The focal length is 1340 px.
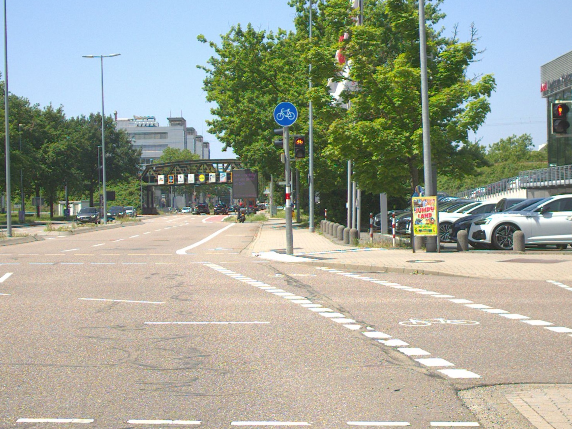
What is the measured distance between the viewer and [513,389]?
401 inches

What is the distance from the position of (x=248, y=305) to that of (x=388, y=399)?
7836 mm

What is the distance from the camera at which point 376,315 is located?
15.8m

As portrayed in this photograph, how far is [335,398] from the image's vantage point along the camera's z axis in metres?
9.59

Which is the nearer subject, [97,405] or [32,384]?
[97,405]

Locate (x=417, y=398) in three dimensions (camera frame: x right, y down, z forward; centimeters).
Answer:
(94, 132, 960)

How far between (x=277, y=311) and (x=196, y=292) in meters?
3.75

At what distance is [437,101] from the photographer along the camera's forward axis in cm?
3011

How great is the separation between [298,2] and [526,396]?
57103mm

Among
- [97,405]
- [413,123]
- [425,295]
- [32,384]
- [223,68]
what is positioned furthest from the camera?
[223,68]

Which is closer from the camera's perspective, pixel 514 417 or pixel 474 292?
pixel 514 417

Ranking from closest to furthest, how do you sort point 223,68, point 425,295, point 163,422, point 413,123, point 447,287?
point 163,422 < point 425,295 < point 447,287 < point 413,123 < point 223,68

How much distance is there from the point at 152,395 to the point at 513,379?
2.89 meters

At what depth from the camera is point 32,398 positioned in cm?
965

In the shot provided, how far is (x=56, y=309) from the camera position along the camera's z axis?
16.8m

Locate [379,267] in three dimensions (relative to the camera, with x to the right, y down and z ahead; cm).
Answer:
(183, 103, 2605)

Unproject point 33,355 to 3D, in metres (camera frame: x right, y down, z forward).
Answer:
(-2.31, 1.28, 12.21)

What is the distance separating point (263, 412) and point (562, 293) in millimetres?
10793

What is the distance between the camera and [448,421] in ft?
28.7

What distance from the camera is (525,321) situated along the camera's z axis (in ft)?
49.2

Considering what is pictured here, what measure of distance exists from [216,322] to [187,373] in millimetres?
4334

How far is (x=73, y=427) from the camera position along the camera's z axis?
8.43 m
